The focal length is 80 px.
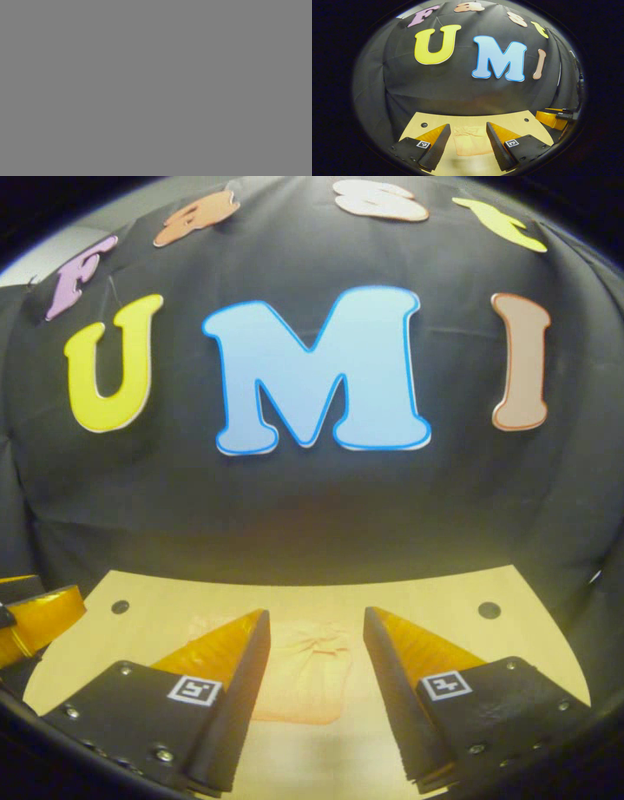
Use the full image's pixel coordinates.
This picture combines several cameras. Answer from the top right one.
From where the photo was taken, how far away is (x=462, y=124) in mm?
544

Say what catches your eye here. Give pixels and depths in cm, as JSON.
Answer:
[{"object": "pale peach shirt", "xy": [472, 142], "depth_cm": 38.9}, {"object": "light wooden table", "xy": [468, 118], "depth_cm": 61.3}]

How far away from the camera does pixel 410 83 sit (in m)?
0.478

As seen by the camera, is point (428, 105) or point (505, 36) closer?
point (505, 36)

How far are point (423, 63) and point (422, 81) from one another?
0.458 ft

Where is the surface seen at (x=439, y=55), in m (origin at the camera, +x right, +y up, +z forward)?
(-0.181, 0.240, 0.415)

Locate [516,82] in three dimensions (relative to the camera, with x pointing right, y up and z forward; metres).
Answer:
(0.372, 0.061, 0.515)

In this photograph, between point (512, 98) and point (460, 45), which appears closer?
point (460, 45)

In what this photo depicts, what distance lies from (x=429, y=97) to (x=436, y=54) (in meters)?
0.356

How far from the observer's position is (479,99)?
56.2 centimetres

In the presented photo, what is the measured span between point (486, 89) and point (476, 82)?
0.330 ft

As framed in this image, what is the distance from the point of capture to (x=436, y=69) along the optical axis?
1.494 ft

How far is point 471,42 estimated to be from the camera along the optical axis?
0.403 m

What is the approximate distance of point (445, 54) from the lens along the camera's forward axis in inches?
16.31

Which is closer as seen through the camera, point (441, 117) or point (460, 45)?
point (460, 45)

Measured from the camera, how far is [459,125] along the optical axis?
1.758 feet

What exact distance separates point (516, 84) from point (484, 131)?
46.0cm

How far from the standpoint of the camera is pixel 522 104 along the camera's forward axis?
2.010 feet
